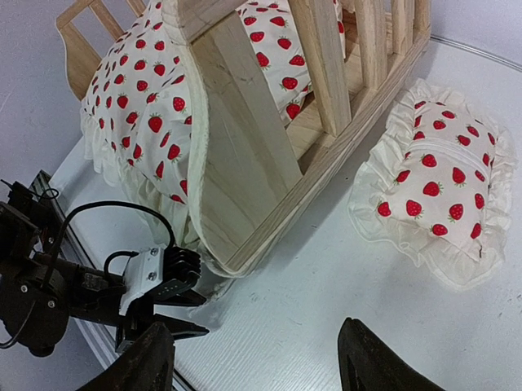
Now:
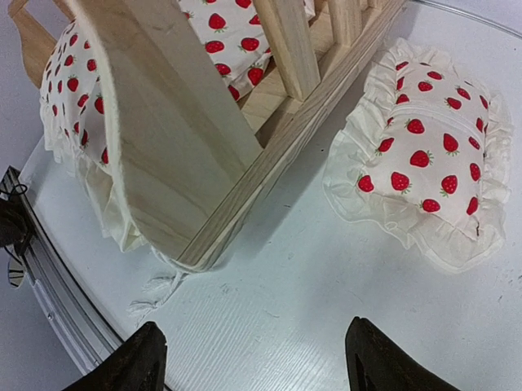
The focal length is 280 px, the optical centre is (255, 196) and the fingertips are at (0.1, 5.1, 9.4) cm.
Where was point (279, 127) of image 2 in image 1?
[316, 158]
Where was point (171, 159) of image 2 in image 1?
[238, 179]
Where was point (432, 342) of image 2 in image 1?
[436, 352]
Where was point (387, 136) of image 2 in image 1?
[404, 168]
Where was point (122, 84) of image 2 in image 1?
[214, 119]
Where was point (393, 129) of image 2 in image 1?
[410, 163]
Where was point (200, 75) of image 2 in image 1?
[266, 116]
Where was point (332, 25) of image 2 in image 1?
[362, 70]
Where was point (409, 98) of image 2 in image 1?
[425, 135]
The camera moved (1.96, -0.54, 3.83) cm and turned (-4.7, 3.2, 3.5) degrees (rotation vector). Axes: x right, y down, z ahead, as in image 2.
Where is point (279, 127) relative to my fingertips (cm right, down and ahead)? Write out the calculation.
In image 1: (316, 158)
Lens distortion: too large to triangulate
Depth ≈ 19.4 cm
Right of the camera = (x - centre x) · depth / focal length = (279 - 255) · 19.4 / 280 = 1.7 cm
Down from the camera = (y - centre y) · depth / focal length = (127 - 196) · 19.4 / 280 = -4.8 cm
From the fingertips = (right, down, depth) - fingertips = (1.7, -4.8, 19.4) - (0.1, 5.1, 9.4) = (1.6, -9.9, 10.0) cm
Would closing now pinch that exact spot? no
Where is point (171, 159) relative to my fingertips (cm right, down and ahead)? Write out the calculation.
In image 1: (238, 179)
Lens distortion: small
Without the rotation = (238, 179) rotated by (4.7, -3.2, -3.5) degrees = (220, 157)
Parallax in x = 220 - 171 = 49 px
Pixels from centre = 220 - 255 = -35 px
Depth = (focal length · move right - pixels from centre · move ahead) / parallax = (280 · 1.96 - (-35) · 3.83) / 49 = (548.8 - (-134.05)) / 49 = 682.85 / 49 = 13.9 cm
Right of the camera = (x - centre x) · depth / focal length = (171 - 255) · 13.9 / 280 = -4.2 cm
Down from the camera = (y - centre y) · depth / focal length = (159 - 196) · 13.9 / 280 = -1.8 cm
From the fingertips = (right, down, depth) - fingertips = (-4.2, -1.8, 13.9) - (0.1, 5.1, 9.4) = (-4.3, -6.9, 4.5) cm
Would closing now pinch that exact spot? no
